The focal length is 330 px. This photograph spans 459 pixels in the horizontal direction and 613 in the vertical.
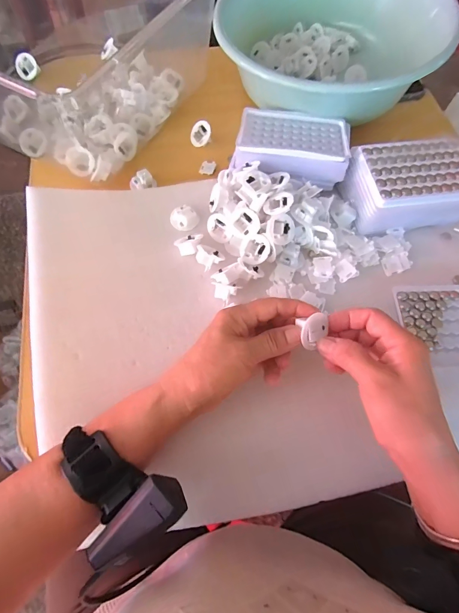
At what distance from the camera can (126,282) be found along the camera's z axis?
14.25 inches

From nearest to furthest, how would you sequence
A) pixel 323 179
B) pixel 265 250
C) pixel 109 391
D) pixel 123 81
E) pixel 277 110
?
pixel 109 391 < pixel 265 250 < pixel 323 179 < pixel 277 110 < pixel 123 81

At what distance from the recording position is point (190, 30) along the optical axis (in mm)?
689

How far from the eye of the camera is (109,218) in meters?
0.386

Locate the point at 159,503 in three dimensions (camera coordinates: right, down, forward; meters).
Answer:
(-0.049, 0.137, 0.233)

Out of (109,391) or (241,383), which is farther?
(109,391)

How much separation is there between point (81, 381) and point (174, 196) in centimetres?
23.6

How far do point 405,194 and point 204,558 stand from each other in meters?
0.396

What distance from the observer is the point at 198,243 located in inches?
14.31

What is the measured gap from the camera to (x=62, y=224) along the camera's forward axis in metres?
0.364

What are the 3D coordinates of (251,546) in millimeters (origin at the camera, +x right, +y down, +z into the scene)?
(21, 233, 324)

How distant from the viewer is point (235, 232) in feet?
1.211

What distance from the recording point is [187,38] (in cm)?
70.8

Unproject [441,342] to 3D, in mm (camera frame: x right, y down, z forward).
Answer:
(216, 37, 342)

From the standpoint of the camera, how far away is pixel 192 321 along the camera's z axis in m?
0.349

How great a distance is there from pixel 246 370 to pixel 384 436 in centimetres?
11.6

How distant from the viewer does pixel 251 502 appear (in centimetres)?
30.4

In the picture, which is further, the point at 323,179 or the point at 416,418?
the point at 323,179

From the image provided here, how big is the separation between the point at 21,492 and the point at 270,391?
21.2cm

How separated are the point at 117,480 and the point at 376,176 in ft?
1.252

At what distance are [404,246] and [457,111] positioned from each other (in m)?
0.399

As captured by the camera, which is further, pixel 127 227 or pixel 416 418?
pixel 127 227

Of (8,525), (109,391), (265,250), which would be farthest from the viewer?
(265,250)
